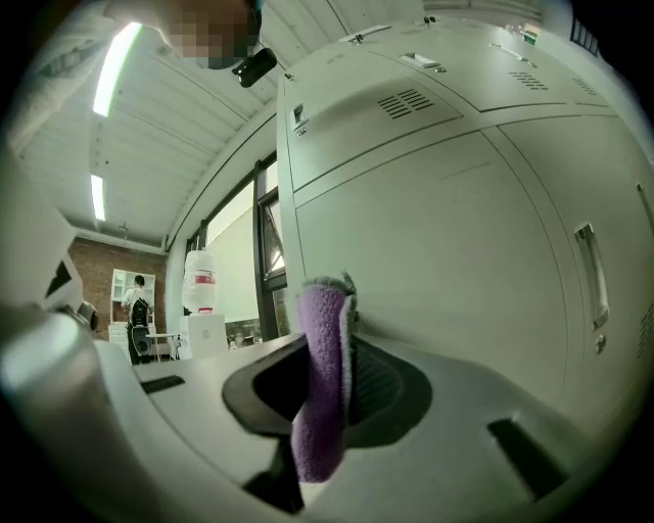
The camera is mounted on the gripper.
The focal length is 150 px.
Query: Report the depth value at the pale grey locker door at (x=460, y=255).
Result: The camera is 108 millimetres from the pale grey locker door at (x=460, y=255).
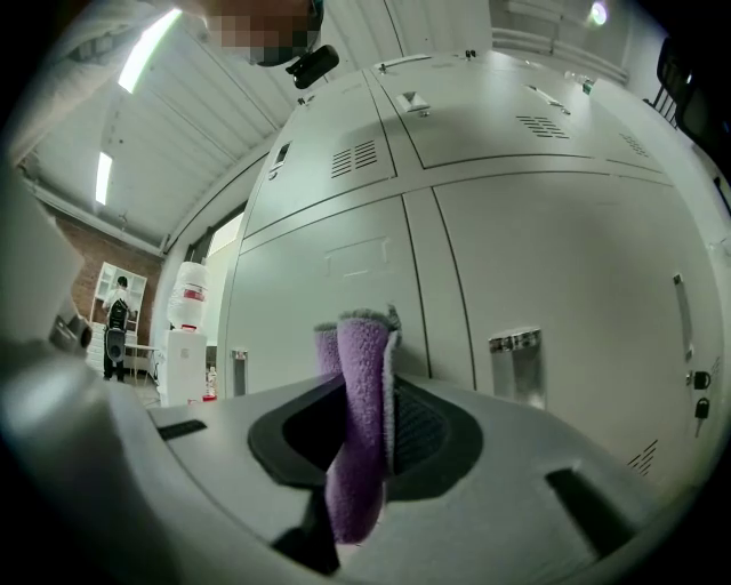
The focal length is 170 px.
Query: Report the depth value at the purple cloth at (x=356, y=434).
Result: The camera is 83 millimetres from the purple cloth at (x=356, y=434).
